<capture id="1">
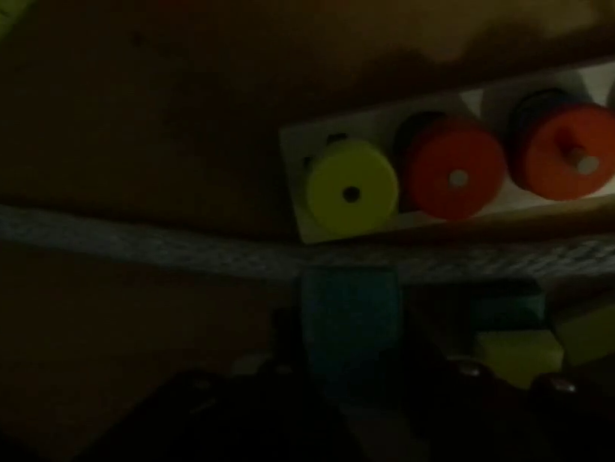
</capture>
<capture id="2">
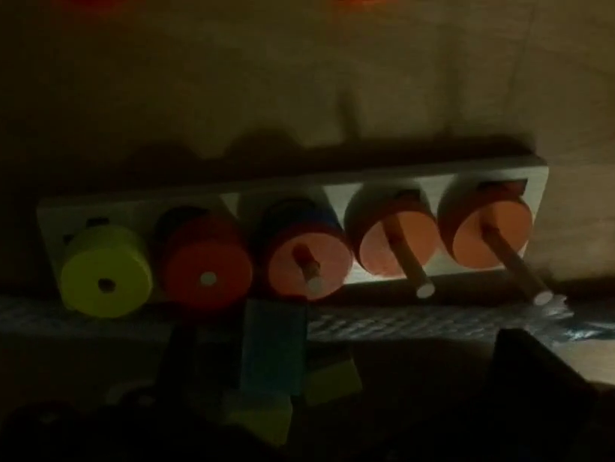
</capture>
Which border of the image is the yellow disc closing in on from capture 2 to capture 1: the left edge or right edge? right edge
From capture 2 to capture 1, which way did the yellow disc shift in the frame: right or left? right
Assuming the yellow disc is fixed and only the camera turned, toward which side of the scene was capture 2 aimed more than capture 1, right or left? right
